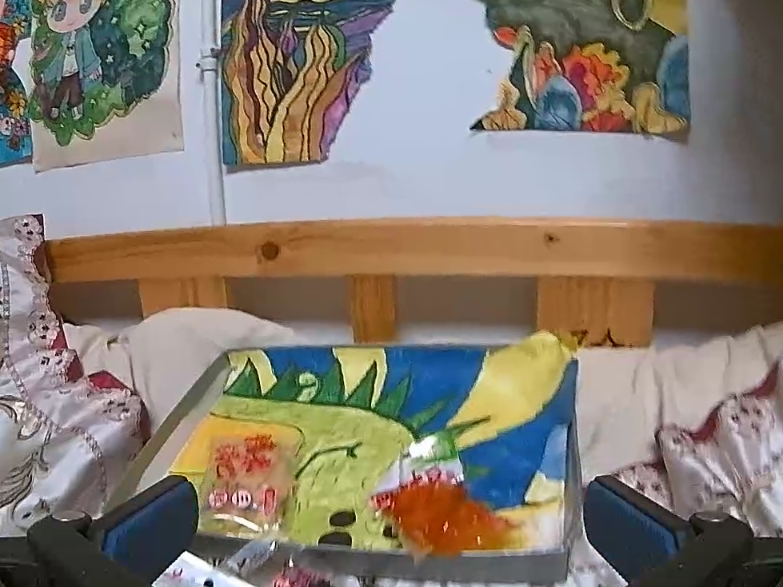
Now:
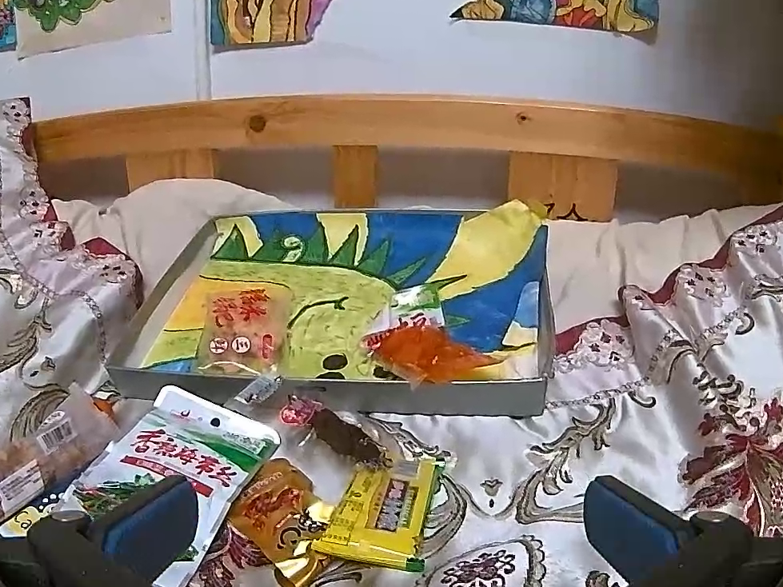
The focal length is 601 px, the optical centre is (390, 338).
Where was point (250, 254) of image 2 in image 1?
[263, 391]
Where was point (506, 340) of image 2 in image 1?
[529, 495]
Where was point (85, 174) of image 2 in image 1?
[99, 298]
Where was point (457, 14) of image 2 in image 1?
[477, 126]
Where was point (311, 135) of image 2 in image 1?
[326, 264]
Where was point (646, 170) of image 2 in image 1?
[684, 289]
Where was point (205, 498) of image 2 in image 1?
out of view
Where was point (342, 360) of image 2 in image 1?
[350, 517]
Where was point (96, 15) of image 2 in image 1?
[109, 130]
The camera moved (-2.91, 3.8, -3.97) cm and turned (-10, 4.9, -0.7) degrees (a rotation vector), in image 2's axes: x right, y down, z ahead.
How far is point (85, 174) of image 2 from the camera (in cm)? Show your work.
In image 1: (99, 298)
Lens distortion: too large to triangulate
Estimated depth: about 67.4 cm
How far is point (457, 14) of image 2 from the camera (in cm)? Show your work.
In image 1: (477, 126)
Lens distortion: too large to triangulate
Estimated depth: about 59.4 cm
